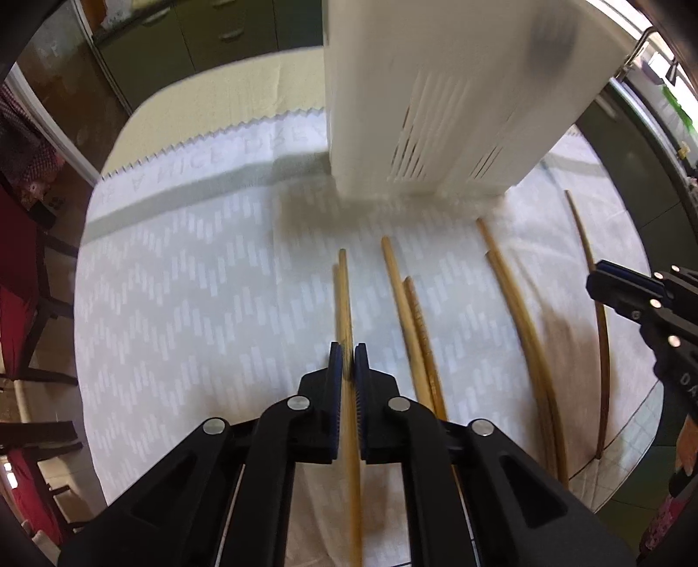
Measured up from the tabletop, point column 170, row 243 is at 0.0 cm.
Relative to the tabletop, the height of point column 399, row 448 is 7.0 cm.
